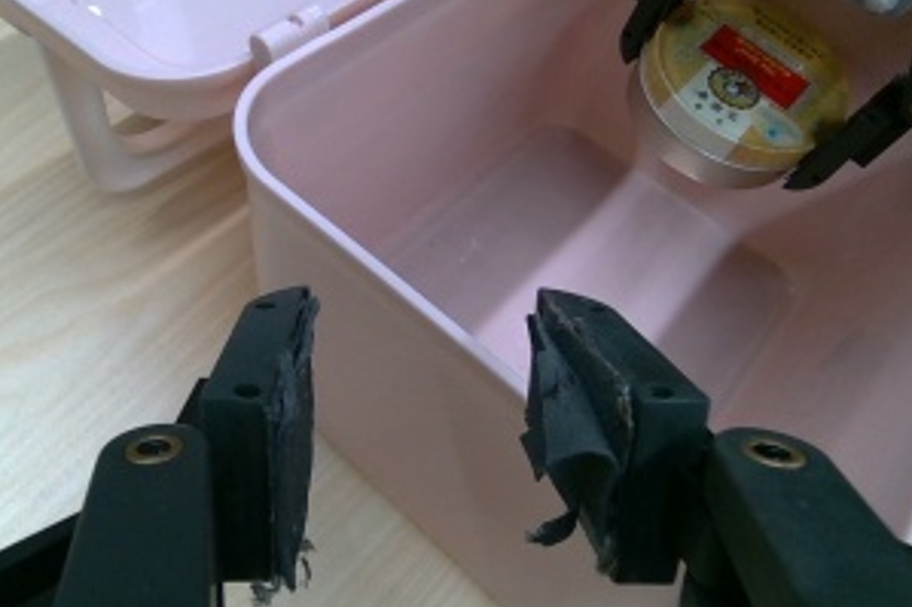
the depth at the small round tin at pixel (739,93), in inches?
8.7 inches.
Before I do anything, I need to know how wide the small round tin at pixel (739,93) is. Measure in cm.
6.9 centimetres.
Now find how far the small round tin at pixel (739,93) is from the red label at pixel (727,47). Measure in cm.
1.9 centimetres.
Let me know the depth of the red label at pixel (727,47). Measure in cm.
22.9 centimetres.
